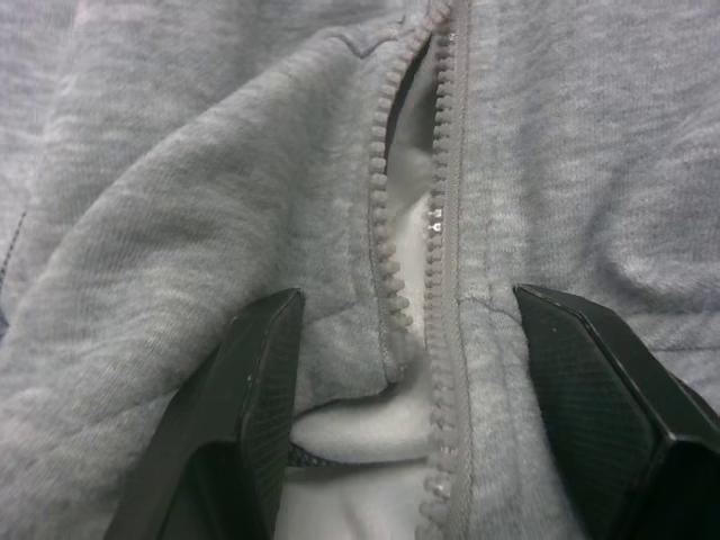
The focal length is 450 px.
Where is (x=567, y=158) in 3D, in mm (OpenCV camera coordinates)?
(48, -26, 101)

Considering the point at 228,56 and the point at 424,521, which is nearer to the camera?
the point at 424,521

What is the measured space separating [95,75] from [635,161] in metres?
0.12

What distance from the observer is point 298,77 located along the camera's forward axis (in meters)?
0.10

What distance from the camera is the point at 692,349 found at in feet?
0.29

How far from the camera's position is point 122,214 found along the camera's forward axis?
77 mm

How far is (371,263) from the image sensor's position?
0.342 feet

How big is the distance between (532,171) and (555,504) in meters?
0.07

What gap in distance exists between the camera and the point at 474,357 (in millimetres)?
90

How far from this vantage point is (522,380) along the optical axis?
8.8 cm

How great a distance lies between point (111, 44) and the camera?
93 mm

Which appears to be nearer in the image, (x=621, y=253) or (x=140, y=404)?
(x=140, y=404)

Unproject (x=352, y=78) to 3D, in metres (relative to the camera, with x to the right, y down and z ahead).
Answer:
(-0.002, -0.050, 0.114)

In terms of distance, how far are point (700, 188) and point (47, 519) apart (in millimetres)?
127

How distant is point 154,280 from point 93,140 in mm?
34

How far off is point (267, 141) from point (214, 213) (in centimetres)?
2.0

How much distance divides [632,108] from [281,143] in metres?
0.08

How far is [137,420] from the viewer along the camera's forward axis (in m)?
0.07

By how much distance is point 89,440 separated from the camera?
6.3 centimetres

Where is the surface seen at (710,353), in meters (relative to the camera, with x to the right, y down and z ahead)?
(0.071, 0.017, 0.088)

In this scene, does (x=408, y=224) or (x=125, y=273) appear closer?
(x=125, y=273)
